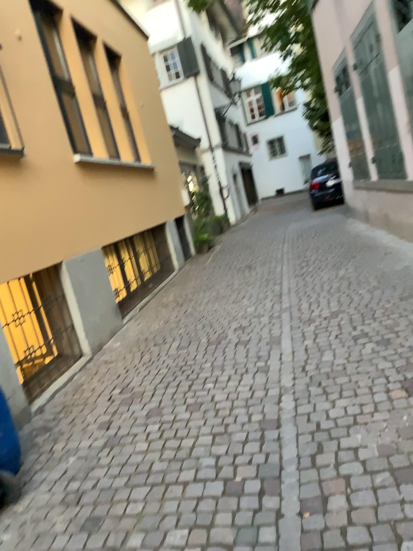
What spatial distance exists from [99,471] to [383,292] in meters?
3.21

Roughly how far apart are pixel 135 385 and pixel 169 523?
1.67 metres

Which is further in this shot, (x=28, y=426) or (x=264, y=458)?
(x=28, y=426)

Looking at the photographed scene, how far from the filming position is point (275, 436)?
2.52 m

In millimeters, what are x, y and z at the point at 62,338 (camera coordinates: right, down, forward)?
(-1392, 666, 4469)

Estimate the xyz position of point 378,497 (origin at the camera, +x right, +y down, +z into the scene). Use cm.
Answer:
(71, 94, 190)

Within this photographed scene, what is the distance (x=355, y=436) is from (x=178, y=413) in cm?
117

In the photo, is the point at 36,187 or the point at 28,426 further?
the point at 36,187

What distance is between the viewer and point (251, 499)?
2072 millimetres

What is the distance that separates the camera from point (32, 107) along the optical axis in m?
4.52

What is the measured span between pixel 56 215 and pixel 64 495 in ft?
9.25

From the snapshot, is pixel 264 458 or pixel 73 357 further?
pixel 73 357

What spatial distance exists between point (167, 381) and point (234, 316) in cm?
155

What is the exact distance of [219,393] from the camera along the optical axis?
3.18m

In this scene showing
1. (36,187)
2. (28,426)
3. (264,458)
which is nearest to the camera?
(264,458)

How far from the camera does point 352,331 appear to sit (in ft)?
12.3

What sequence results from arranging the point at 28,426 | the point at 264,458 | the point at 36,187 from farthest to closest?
1. the point at 36,187
2. the point at 28,426
3. the point at 264,458

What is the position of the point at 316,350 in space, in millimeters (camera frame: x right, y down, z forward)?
(857, 629, 3551)

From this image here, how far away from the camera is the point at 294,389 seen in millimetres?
3006

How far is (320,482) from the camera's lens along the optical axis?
81.7 inches

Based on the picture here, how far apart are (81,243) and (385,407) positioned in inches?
136

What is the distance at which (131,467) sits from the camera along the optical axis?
2.52 metres

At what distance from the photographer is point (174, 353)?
4.20 m
